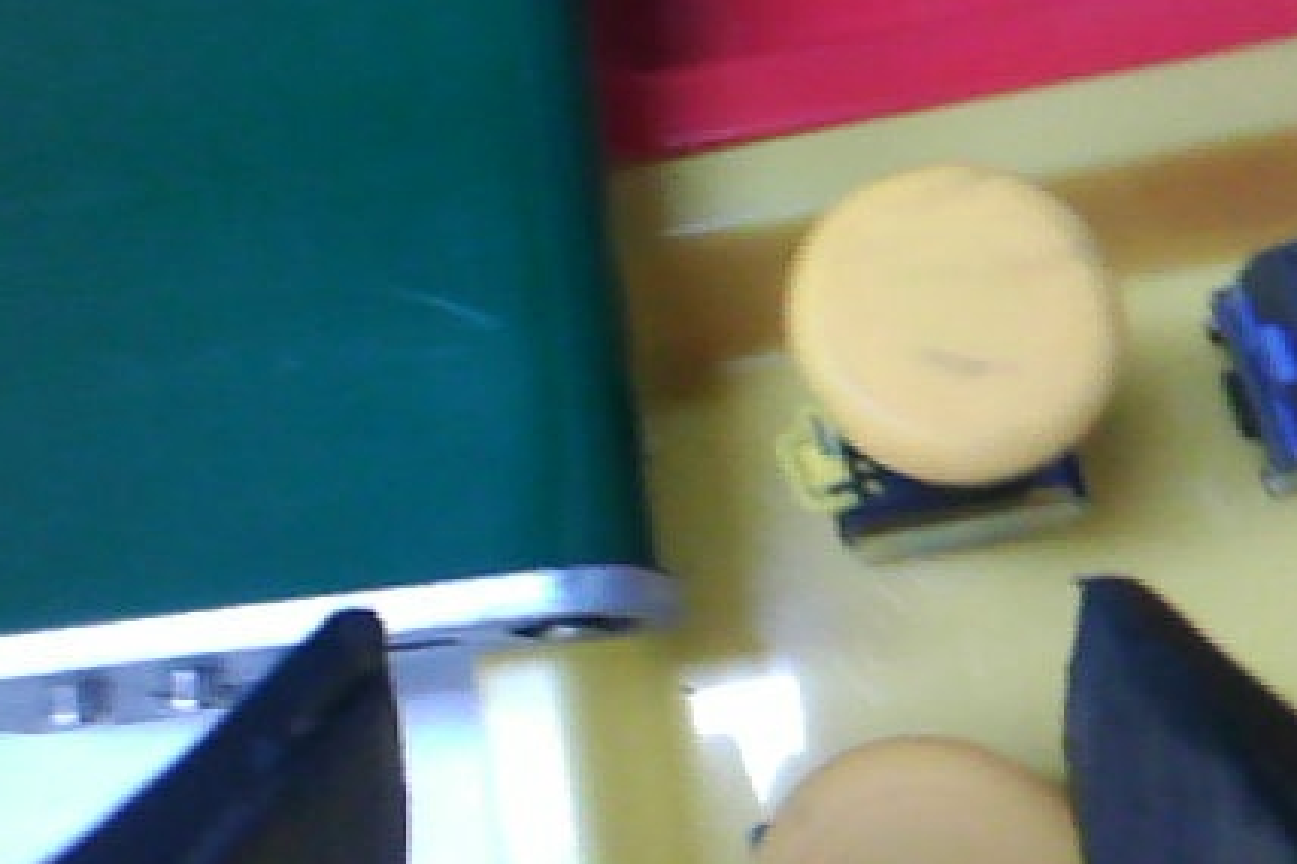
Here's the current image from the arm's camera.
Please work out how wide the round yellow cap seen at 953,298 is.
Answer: roughly 3.6 cm
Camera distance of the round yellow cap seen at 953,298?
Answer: Close to 17.0 cm.
